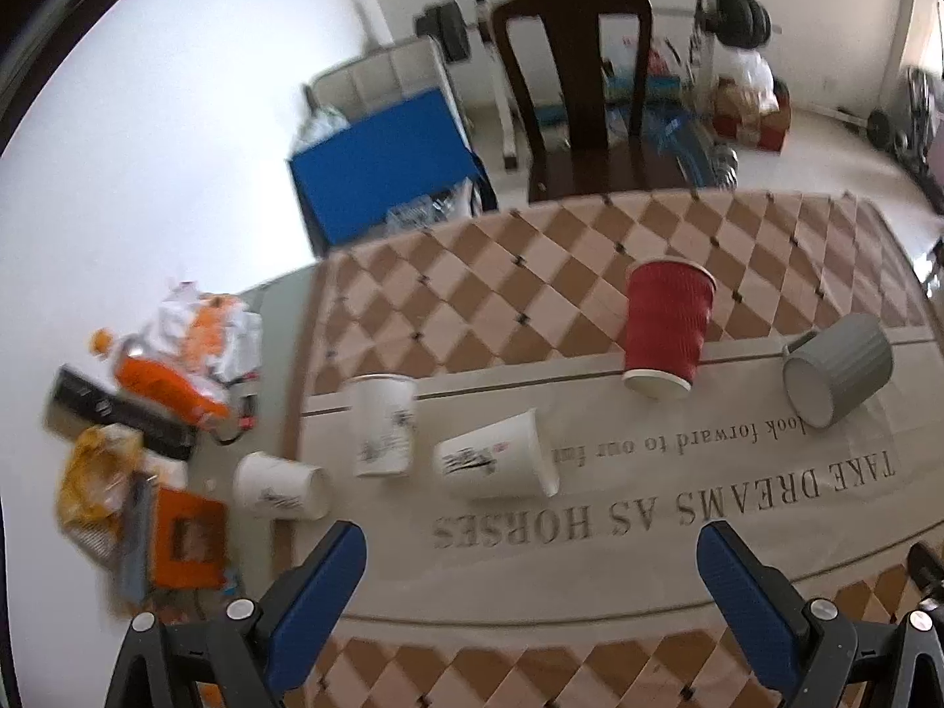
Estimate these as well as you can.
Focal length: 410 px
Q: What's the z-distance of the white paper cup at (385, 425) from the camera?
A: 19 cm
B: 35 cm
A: B
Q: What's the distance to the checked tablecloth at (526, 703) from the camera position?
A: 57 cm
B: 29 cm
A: B
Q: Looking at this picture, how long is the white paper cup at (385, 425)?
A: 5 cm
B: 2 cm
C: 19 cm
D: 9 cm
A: D
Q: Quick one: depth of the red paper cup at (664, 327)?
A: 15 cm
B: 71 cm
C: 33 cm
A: C
